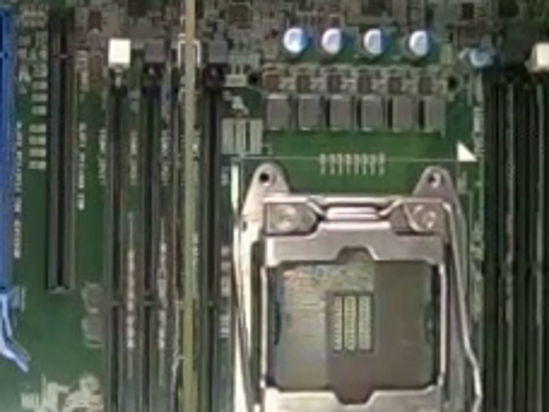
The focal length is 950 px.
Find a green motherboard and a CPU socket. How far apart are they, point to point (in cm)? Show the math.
Green motherboard: pixel (32, 95), depth ≈ 31.1 cm
CPU socket: pixel (352, 340), depth ≈ 30.9 cm
Gap in the image plane ≈ 13.2 cm
Depth gap = 31.1 - 30.9 = 0.2 cm
Straight-line distance = sqrt(gap in the image plane^2 + depth gap^2) = sqrt(13.2^2 + 0.2^2) = 13.2 cm
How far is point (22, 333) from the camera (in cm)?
30.8
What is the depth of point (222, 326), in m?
0.309
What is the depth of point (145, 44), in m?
0.308
